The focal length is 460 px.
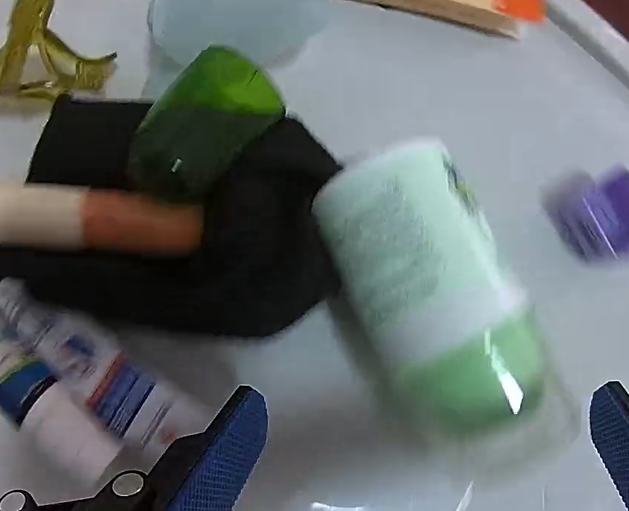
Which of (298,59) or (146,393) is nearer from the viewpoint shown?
(146,393)

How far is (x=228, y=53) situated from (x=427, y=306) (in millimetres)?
99

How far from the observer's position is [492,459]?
0.490 feet

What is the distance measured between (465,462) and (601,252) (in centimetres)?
9.9

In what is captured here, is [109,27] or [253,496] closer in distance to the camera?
[253,496]

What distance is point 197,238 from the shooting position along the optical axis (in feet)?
0.449

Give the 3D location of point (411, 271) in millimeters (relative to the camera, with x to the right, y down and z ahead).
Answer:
(27, 4, 124)

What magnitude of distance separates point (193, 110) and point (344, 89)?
0.070 m

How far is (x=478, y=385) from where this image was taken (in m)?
0.119

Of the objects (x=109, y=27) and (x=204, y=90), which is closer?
(x=204, y=90)

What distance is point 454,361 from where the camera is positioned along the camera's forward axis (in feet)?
0.391

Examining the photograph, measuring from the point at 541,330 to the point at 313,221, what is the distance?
0.099 metres

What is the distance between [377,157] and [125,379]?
0.103 meters

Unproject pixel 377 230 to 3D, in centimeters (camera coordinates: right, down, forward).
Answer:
(1.8, -0.7, 12.8)

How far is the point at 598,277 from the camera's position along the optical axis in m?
0.170

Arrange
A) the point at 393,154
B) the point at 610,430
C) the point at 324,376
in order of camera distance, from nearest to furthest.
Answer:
the point at 610,430, the point at 393,154, the point at 324,376

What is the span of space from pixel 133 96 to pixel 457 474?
192mm

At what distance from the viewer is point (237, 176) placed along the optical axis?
138 millimetres

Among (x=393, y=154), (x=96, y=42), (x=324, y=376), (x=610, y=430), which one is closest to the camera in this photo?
(x=610, y=430)

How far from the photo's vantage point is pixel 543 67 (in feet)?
0.628

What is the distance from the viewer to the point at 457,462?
14.9 centimetres

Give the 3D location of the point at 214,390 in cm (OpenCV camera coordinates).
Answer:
(-3.5, 4.4, 14.8)

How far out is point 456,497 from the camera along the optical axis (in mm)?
145
